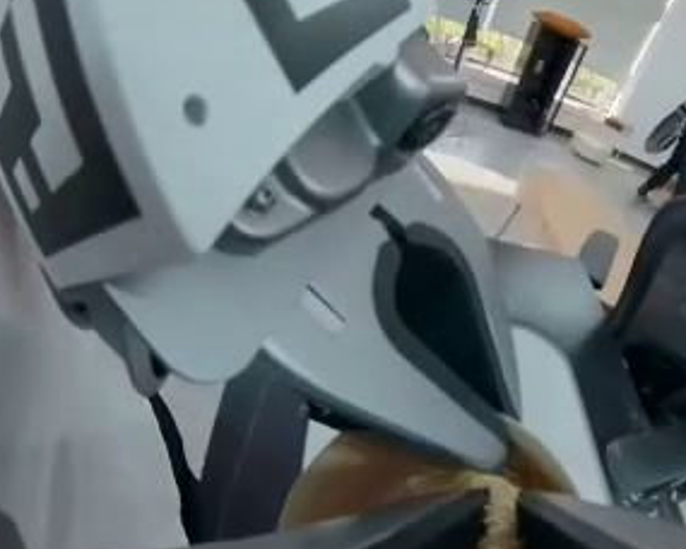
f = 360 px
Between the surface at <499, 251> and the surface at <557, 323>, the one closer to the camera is the surface at <557, 323>.
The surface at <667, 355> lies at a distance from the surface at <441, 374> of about 55.9 cm.
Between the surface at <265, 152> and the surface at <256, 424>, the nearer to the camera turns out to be the surface at <265, 152>.
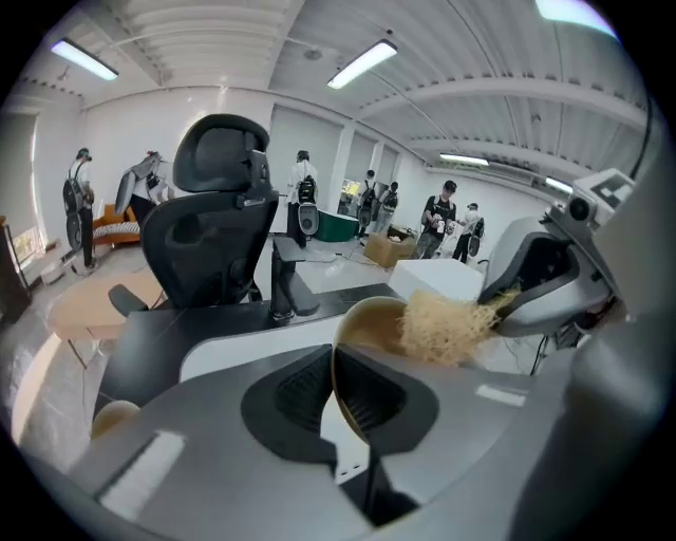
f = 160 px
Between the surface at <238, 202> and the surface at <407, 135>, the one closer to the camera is the surface at <238, 202>.
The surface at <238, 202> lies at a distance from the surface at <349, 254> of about 269.0 cm.
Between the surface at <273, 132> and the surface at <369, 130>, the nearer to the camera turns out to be the surface at <273, 132>.
